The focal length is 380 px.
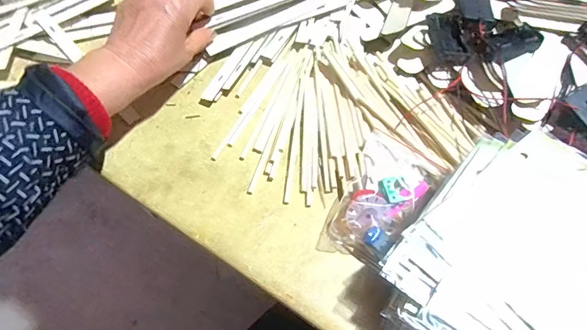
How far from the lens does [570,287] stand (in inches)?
9.64

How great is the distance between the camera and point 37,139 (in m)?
0.29

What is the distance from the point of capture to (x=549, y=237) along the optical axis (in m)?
0.26

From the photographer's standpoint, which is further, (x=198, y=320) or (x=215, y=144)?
(x=198, y=320)

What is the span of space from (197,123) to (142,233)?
32.18 inches

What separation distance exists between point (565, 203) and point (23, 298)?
1.21 m

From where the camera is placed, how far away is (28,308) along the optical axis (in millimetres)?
993

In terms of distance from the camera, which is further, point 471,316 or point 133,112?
point 133,112

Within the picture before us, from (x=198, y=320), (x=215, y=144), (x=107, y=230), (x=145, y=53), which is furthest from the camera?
(x=107, y=230)

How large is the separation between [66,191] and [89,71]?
3.134 ft

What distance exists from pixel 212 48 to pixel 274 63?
0.241ft

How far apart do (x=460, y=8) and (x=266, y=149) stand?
262 mm

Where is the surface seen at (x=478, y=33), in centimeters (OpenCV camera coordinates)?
(18.8, -13.4, 39.0)

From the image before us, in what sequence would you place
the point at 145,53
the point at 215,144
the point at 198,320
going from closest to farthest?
the point at 145,53 → the point at 215,144 → the point at 198,320

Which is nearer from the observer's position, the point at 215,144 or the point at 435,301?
the point at 435,301

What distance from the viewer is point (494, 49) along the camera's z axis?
0.38 metres

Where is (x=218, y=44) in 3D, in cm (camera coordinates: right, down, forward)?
(-8.7, -14.0, 43.9)

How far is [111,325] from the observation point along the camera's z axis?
989 mm

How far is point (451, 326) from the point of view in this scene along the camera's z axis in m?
0.24

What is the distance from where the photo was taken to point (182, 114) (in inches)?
16.12

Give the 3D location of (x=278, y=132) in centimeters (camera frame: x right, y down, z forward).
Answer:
(-1.6, -3.3, 38.9)

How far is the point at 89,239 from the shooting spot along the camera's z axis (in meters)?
1.09

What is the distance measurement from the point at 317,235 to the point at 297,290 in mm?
52
